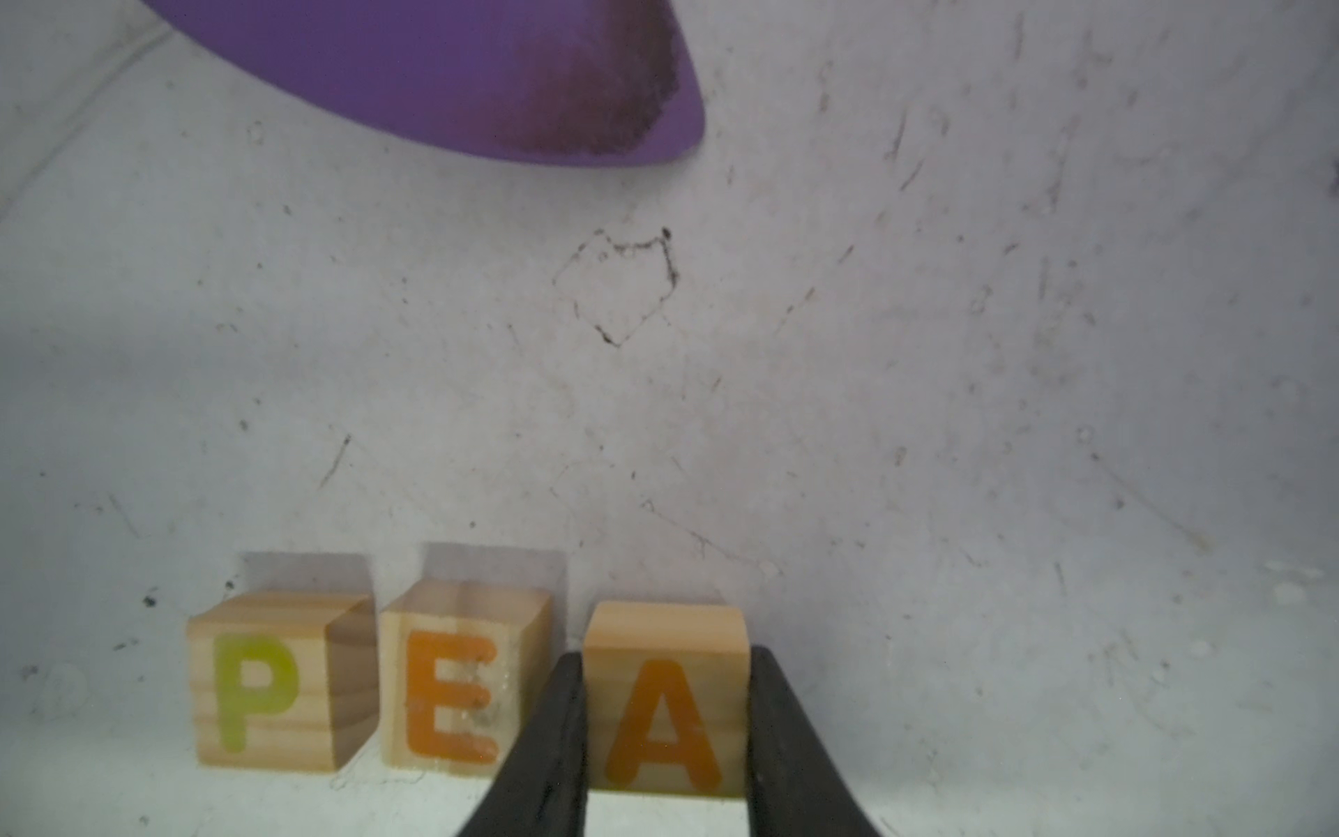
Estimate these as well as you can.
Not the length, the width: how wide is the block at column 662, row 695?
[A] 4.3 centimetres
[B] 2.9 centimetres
B

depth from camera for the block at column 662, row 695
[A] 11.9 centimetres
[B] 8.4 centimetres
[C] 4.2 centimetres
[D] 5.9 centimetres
B

